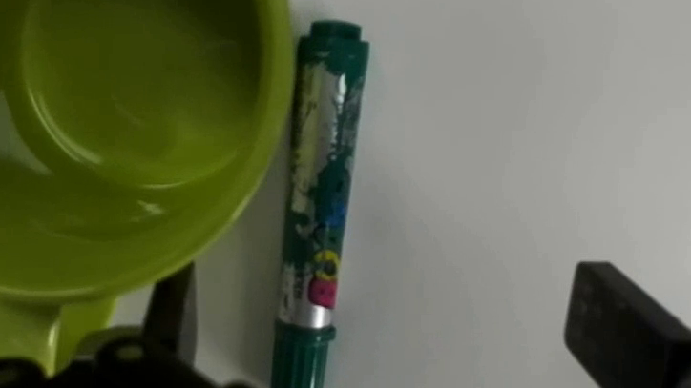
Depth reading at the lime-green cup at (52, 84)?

195 mm

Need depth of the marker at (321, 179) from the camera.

196 mm

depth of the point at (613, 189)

219 mm

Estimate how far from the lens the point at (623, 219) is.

221 mm

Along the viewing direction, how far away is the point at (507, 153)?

215 mm

